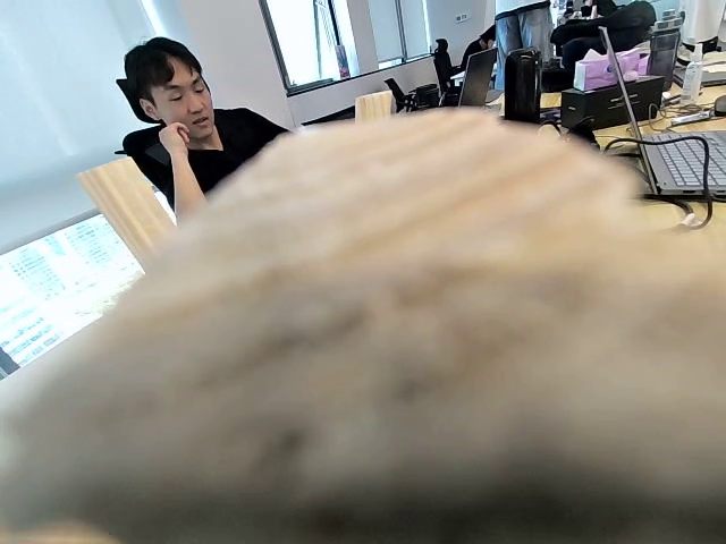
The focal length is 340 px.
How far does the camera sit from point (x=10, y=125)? 110.1 cm
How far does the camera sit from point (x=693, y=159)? 57.0 cm
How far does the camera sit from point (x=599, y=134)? 86.5 cm
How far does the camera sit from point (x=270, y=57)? 170.5 cm
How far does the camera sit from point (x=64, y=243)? 131.2 cm
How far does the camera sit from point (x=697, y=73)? 87.8 cm
